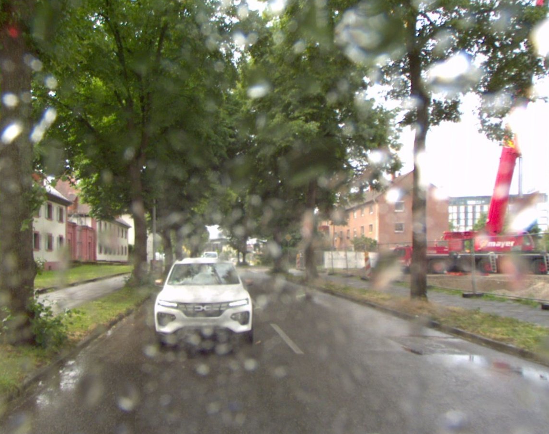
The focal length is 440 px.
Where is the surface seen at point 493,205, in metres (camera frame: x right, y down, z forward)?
(19.53, -0.76, 44.48)

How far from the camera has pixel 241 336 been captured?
6.74m

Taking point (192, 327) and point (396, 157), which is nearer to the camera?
point (192, 327)

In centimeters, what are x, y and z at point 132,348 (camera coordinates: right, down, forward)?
(-260, 236, 735)

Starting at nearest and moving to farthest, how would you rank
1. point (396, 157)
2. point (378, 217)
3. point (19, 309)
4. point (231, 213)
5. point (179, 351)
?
point (19, 309), point (179, 351), point (396, 157), point (378, 217), point (231, 213)

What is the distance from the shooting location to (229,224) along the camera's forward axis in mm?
77263

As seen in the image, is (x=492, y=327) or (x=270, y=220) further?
(x=270, y=220)

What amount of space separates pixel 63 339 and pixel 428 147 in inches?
400

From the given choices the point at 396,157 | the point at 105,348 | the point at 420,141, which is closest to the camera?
the point at 105,348

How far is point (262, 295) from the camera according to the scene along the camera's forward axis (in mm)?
17275

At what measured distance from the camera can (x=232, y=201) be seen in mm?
77726

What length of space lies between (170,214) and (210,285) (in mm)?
22447

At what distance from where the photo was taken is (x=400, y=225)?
6539cm

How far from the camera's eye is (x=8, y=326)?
18.2 ft

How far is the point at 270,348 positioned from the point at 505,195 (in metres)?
42.1

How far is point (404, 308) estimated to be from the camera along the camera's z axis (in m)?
12.1

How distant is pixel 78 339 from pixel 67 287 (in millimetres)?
11471

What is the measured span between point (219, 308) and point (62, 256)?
40330mm

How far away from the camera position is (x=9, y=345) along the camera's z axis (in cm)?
549

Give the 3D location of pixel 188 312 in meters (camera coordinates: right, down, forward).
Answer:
(-1.34, 1.44, 6.32)

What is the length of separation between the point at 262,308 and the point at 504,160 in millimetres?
38400

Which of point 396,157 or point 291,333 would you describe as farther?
point 396,157

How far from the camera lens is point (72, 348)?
6.72 metres
